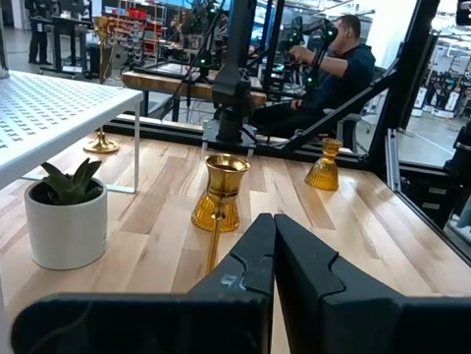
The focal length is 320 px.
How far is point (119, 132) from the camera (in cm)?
74.4
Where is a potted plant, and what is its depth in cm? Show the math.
Location: (66, 200)
Edge pixels: (63, 174), (72, 267)
Size in the image = sqrt((72 - 63)^2 + (267 - 174)^2) = 93 px
Physical size ≈ 9.6 cm
Distance = focal length * physical size / size in the image = 320 * 9.6 / 93 = 33.0 cm
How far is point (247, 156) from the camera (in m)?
0.74
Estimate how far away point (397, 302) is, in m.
0.04
